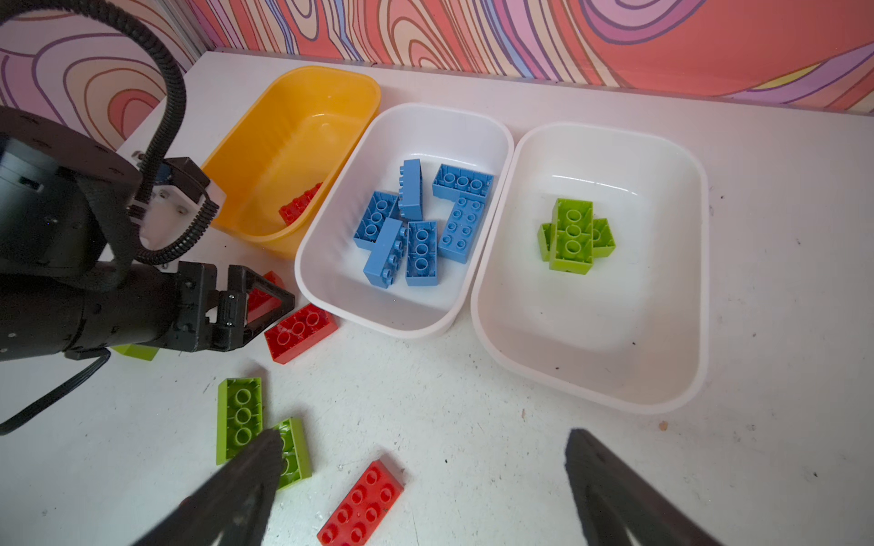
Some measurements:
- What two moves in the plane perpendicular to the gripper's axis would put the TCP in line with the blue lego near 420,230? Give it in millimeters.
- The in-plane displacement from the gripper axis to the blue lego near 420,230 amounts to 3 mm right and 24 mm down.
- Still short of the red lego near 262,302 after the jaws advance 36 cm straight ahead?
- no
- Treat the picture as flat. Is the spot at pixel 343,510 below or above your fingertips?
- In the picture, the spot at pixel 343,510 is below the fingertips.
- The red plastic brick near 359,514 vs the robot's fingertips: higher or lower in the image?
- In the image, the red plastic brick near 359,514 appears lower than the robot's fingertips.
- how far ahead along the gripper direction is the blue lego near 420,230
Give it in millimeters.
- About 248 mm, forward only.
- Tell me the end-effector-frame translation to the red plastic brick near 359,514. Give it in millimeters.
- Shift 45 mm left, 177 mm down and 71 mm forward.
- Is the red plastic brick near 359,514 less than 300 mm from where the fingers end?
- yes
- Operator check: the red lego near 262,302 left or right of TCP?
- For the red lego near 262,302, it's left.
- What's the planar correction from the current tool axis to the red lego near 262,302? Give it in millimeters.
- To center the red lego near 262,302 on the tool axis, the gripper moves 156 mm left and 79 mm down.
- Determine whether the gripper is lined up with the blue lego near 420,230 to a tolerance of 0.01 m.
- no
